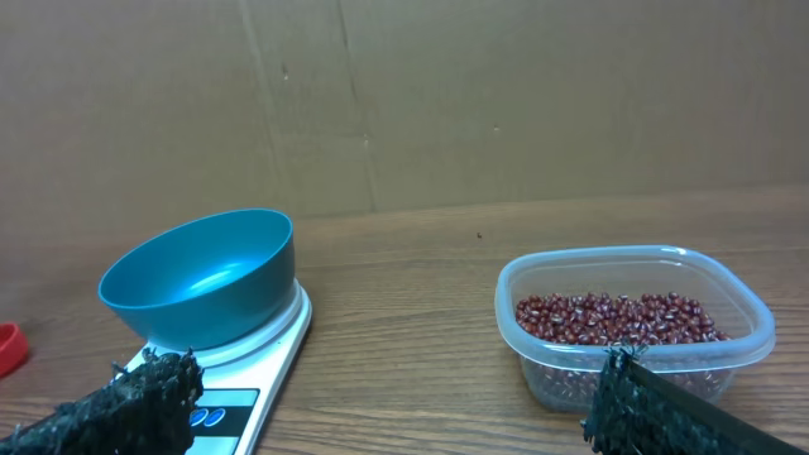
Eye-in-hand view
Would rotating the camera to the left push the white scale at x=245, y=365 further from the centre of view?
no
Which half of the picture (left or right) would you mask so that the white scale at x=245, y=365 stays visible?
right
